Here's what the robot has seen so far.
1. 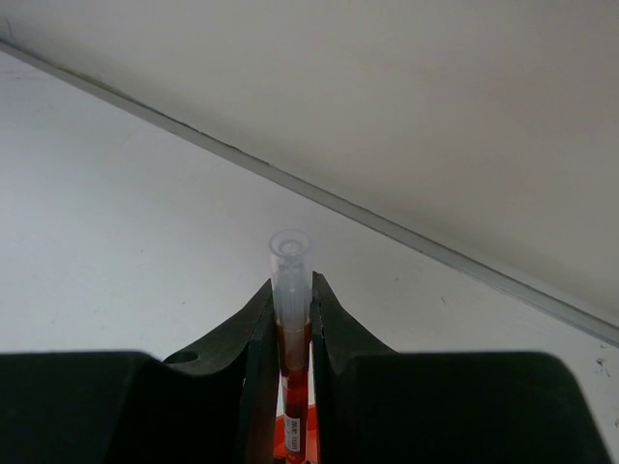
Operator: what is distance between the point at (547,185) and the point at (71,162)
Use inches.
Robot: 19.3 inches
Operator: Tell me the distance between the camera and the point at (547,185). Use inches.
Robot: 10.9 inches
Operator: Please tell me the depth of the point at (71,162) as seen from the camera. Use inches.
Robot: 17.6 inches
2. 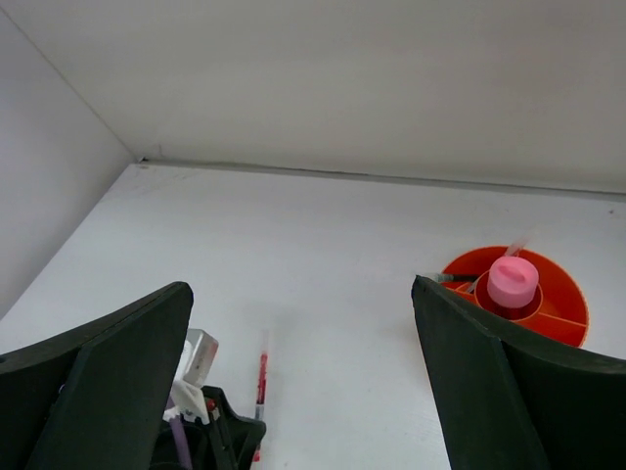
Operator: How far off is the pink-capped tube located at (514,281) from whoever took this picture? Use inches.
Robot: 13.8 inches
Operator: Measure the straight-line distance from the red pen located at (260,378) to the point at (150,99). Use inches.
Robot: 23.3 inches
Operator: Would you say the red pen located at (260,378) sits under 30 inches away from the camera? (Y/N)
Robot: Y
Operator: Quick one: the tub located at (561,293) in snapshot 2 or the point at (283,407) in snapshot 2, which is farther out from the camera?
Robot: the point at (283,407) in snapshot 2
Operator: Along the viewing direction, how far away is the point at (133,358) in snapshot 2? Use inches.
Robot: 4.0 inches
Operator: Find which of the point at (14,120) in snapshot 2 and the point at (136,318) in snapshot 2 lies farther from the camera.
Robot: the point at (14,120) in snapshot 2
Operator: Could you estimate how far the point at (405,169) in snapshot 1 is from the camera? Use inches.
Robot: 13.6 inches
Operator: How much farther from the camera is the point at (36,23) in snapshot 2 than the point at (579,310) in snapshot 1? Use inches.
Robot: 14.7 inches
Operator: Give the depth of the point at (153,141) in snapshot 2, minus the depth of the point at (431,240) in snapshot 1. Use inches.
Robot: 20.2 inches
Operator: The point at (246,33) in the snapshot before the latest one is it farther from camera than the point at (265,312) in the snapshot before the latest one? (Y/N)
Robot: Y
